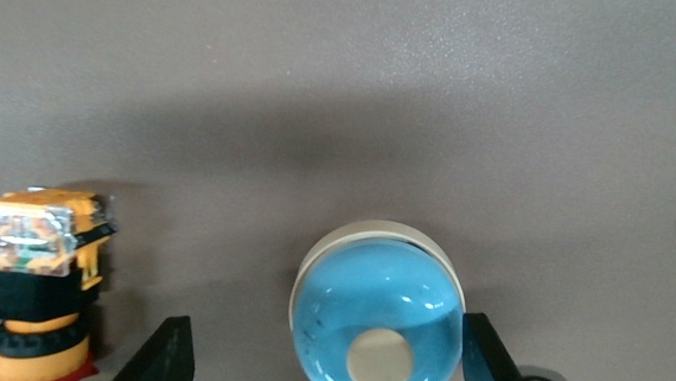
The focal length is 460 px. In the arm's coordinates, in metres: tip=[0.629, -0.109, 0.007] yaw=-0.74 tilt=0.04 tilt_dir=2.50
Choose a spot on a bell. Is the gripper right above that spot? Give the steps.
Bell: pixel (378, 332)
Spot straight below the gripper: (327, 323)
Offset right in the picture ≈ 0.017 m
Offset up in the picture ≈ 0.009 m
Picture right, in the arm's axes = (cos(yaw), sin(yaw)) = (cos(-0.74), sin(-0.74)) = (0.738, -0.674)
Picture up, in the arm's axes = (-sin(yaw), cos(yaw)) = (0.674, 0.738)
Move = offset right × picture right + offset up × picture up = 0.017 × (0.738, -0.674) + 0.009 × (0.674, 0.738) = (0.019, -0.005) m
New position = tip + move = (0.629, -0.109) + (0.019, -0.005) = (0.648, -0.114) m
Distance to move = √(0.019² + (-0.005)²) = 0.01965 m
Lined up (within 0.02 m)? 0.01965 < 0.02, so yes
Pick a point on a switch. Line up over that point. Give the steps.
Switch: pixel (34, 285)
Spot straight below the gripper: (327, 323)
Offset right in the picture ≈ -0.095 m
Offset up in the picture ≈ 0.021 m
Picture right, in the arm's axes = (cos(yaw), sin(yaw)) = (cos(-0.74), sin(-0.74)) = (0.738, -0.674)
Picture up, in the arm's axes = (-sin(yaw), cos(yaw)) = (0.674, 0.738)
Move = offset right × picture right + offset up × picture up = -0.095 × (0.738, -0.674) + 0.021 × (0.674, 0.738) = (-0.056, 0.080) m
New position = tip + move = (0.629, -0.109) + (-0.056, 0.080) = (0.573, -0.029) m
Distance to move = √((-0.056)² + 0.080²) = 0.098 m
Lined up before the move (within 0.02 m)? 0.098 ≥ 0.02, so no
